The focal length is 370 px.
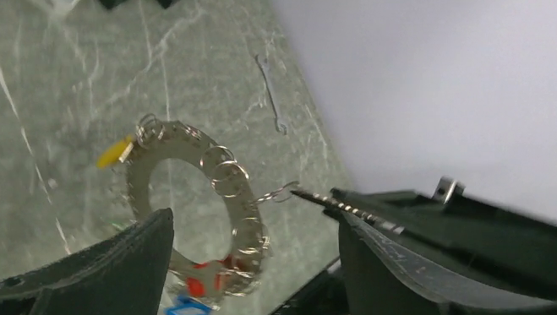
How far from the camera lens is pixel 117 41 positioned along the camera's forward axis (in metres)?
0.49

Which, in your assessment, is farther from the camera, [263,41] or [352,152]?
[352,152]

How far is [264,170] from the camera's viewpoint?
2.044 ft

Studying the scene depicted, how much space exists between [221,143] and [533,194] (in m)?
0.58

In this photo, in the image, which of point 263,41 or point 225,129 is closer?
point 225,129

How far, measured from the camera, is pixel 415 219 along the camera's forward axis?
7.61 inches

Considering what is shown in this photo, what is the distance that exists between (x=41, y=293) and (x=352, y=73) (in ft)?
2.73

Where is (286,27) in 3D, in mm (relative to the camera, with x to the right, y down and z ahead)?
(20, -320, 915)

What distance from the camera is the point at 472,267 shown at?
0.19m

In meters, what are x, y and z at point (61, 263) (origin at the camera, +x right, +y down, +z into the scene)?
(-0.054, 0.027, 0.088)

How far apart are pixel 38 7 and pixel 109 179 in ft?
0.73

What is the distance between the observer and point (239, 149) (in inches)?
23.48

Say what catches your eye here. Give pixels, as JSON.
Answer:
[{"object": "keyring", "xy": [134, 191]}]

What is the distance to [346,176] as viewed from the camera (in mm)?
828

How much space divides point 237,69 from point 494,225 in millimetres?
554

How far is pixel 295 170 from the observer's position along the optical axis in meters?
0.69

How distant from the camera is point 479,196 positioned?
28.95 inches

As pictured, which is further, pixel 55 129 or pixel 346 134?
pixel 346 134
